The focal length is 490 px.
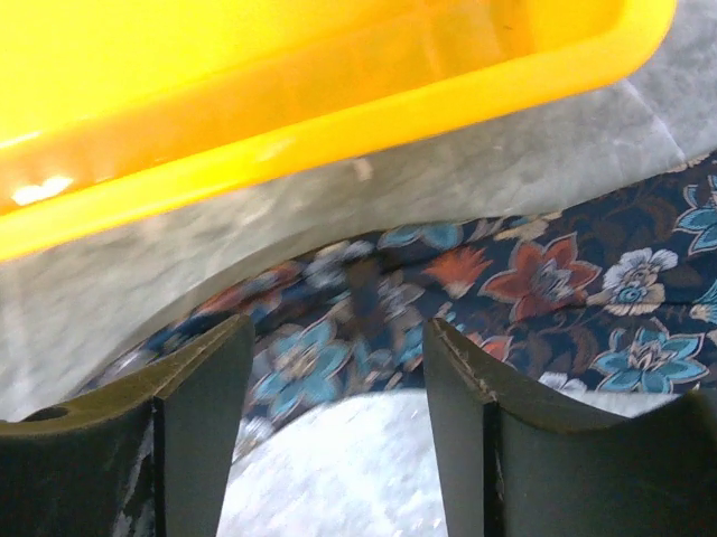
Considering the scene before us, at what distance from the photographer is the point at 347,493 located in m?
0.209

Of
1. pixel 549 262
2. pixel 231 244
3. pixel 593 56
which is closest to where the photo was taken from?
pixel 593 56

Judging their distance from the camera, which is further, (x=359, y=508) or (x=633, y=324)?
(x=359, y=508)

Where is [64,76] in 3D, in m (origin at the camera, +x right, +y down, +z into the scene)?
(-0.115, -0.075, 0.187)

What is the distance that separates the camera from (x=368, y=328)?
177mm

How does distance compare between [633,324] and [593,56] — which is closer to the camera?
[593,56]

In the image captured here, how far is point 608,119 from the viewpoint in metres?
0.174

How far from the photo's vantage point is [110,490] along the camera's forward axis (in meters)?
0.065

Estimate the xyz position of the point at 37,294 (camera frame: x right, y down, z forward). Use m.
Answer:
(-0.138, 0.011, 0.206)

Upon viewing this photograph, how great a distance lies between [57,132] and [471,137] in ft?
0.532

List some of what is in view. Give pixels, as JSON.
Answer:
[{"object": "tie", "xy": [545, 280]}]

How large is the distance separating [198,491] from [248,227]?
0.112 metres

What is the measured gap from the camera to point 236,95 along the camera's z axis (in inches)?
7.18

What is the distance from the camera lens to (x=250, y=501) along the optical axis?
0.214 m

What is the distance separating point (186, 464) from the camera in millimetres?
93

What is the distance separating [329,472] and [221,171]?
0.142 m

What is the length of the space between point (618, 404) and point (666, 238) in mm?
67

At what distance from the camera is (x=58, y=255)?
0.201 metres
